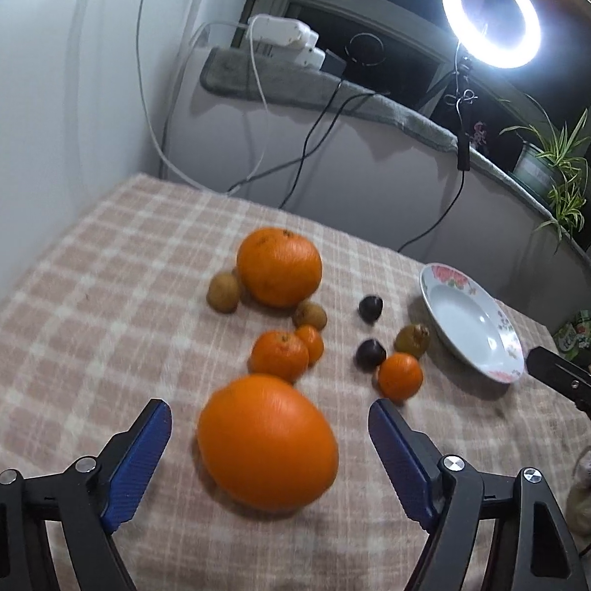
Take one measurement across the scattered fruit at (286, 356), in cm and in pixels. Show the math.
Actual size ≈ 3.9 cm
Edge pixels: (252, 346), (309, 363)
Size in pixels = √((309 − 252)² + (363 − 346)²) = 59 px
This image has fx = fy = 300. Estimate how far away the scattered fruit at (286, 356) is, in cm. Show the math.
Depth = focal length × actual size / size in pixels = 300 × 3.9 / 59 = 19.8 cm
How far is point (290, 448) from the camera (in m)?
0.122
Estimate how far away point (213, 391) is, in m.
0.190
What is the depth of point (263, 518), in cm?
14.5
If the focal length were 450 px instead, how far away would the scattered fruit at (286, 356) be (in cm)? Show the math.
Depth = focal length × actual size / size in pixels = 450 × 3.9 / 59 = 29.7 cm
